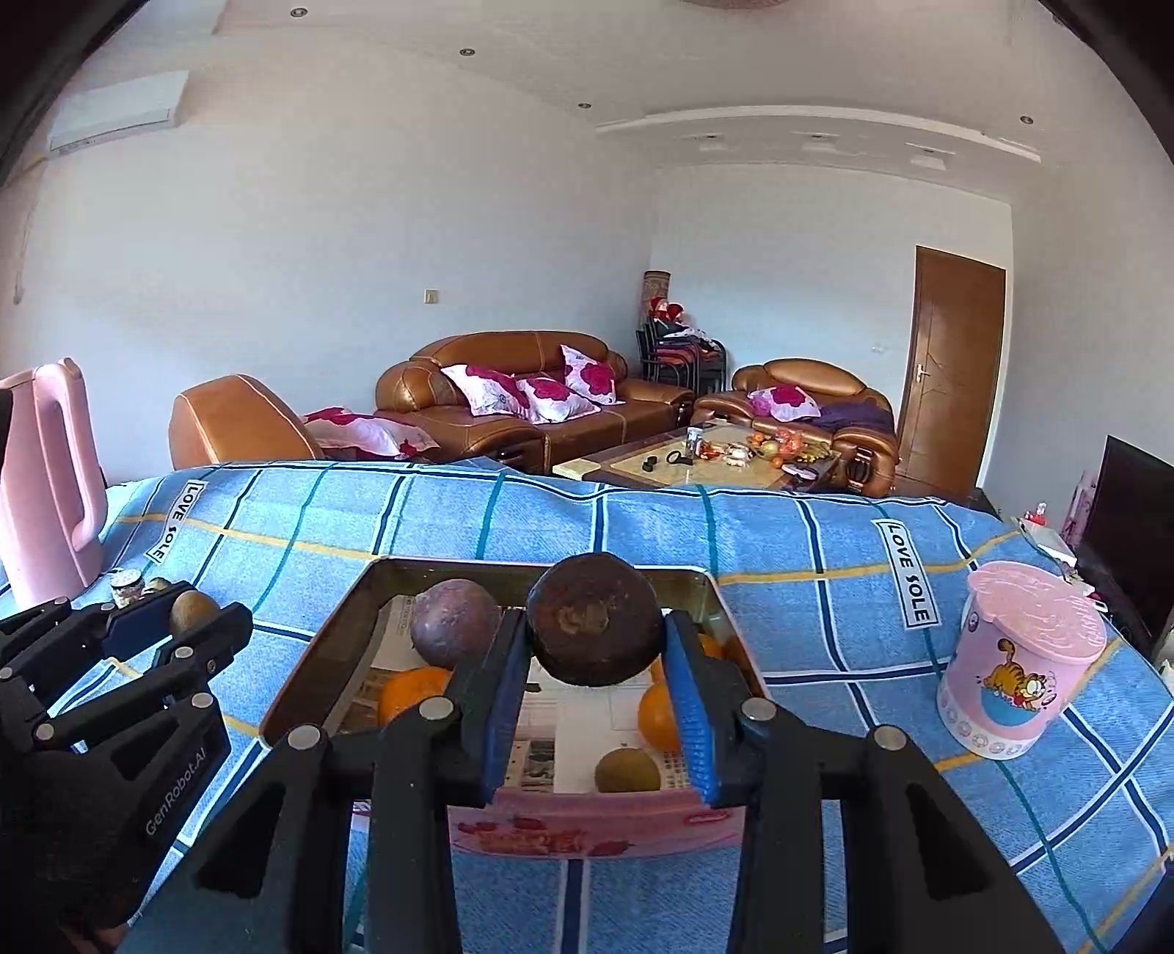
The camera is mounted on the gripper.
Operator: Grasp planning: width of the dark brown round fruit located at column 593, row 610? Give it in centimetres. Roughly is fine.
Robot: 3 cm
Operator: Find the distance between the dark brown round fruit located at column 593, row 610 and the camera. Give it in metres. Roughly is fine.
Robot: 0.11 m
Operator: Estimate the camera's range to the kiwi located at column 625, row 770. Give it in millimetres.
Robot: 155 mm
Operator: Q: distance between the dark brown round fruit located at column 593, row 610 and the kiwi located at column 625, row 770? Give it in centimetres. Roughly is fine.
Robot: 9 cm
